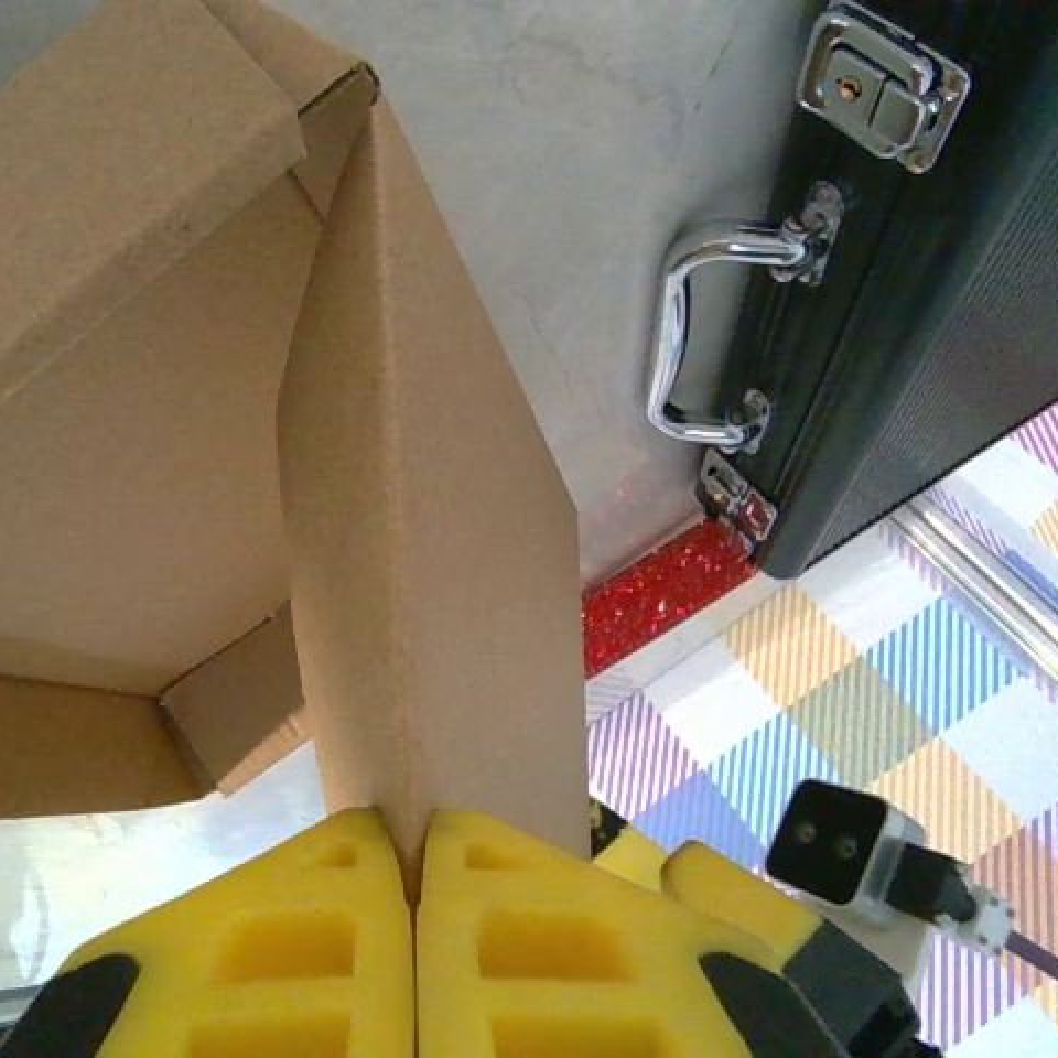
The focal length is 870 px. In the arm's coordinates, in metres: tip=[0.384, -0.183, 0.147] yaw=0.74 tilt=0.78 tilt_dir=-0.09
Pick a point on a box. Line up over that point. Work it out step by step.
Box: pixel (3, 508)
Spot straight below the gripper: (355, 767)
Error right in the image ~ -0.024 m
Error up in the image ~ -0.040 m (as if seen from straight overhead; perspective puts the point's pixel above the landing spot)
Image right, in the arm's axes = (cos(yaw), sin(yaw)) = (cos(0.74), sin(0.74)) = (0.738, 0.674)
Image up, in the arm's axes = (-sin(yaw), cos(yaw)) = (-0.674, 0.738)
Move = error right * image right + error up * image up = -0.024 * (0.738, 0.674) + (-0.040) * (-0.674, 0.738) = (0.009, -0.046) m
New position = tip + move = (0.384, -0.183) + (0.009, -0.046) = (0.393, -0.229) m
Length of the move = sqrt(0.009**2 + (-0.046)**2) = 0.047 m
Lined up before the move (within 0.02 m)? 0.047 >= 0.02, so no
